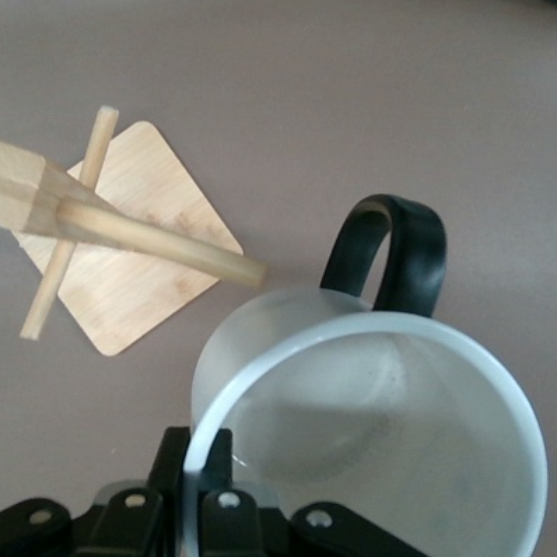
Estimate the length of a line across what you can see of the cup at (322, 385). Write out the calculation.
Real span ≈ 8.7 cm
Endpoints: (195, 375), (528, 403)
Span in pixels = √((528 − 195)² + (403 − 375)²) = 334 px
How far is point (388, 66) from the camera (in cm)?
51.9
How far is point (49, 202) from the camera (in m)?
0.181
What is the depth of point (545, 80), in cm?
52.9
